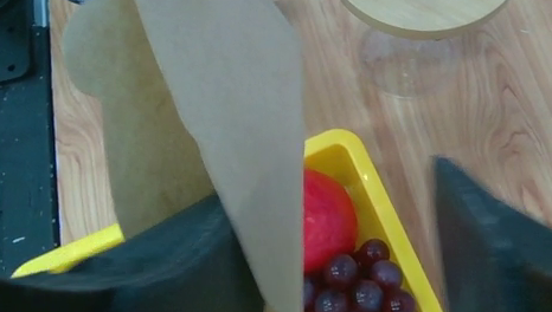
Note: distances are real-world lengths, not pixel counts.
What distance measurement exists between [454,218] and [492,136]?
1.029 feet

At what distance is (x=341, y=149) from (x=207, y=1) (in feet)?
0.79

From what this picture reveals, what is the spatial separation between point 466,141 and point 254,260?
12.58 inches

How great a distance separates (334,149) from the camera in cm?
34.9

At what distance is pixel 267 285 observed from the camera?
12.0 centimetres

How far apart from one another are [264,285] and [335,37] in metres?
0.35

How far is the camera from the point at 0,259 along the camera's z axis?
0.43 meters

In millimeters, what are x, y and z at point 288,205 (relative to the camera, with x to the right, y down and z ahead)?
(4, 12, 132)

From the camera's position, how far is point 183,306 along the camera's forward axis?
7.2 centimetres

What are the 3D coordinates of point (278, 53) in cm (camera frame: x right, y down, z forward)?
(0.1, -2.8, 13.9)

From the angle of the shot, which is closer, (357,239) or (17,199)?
(357,239)

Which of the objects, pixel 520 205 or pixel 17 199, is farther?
pixel 17 199

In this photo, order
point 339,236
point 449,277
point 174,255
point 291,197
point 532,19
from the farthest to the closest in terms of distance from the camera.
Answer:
point 532,19 > point 339,236 > point 291,197 > point 449,277 > point 174,255

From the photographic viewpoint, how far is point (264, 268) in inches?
4.64

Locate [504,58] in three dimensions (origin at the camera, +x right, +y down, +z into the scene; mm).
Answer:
(193, -82, 402)

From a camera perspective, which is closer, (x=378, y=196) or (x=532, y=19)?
(x=378, y=196)

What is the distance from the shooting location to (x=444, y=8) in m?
0.27

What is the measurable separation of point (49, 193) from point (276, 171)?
0.36 metres

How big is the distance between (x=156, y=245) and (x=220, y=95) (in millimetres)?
37

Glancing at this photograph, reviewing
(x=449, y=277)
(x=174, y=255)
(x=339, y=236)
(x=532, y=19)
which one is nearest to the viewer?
(x=174, y=255)

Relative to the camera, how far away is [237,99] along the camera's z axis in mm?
119

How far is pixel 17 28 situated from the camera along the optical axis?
48.4 centimetres

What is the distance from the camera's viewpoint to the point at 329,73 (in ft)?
1.40
